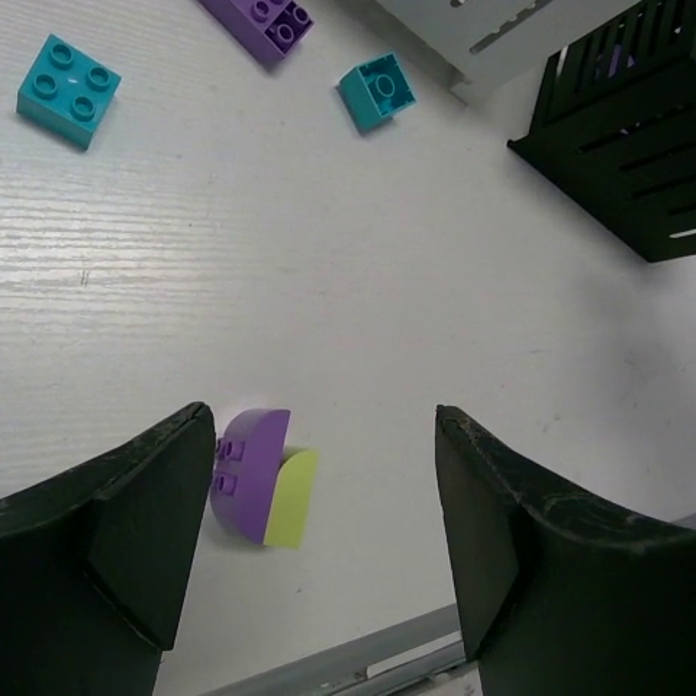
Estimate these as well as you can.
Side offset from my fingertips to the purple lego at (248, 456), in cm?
Around 3.8 centimeters to the left.
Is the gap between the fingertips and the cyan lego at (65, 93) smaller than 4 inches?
No.
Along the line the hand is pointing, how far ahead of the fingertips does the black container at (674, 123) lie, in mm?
Something like 247 millimeters.
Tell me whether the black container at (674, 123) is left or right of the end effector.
From what I can see, right.
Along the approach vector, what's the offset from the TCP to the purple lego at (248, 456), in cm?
About 4.7 centimeters.
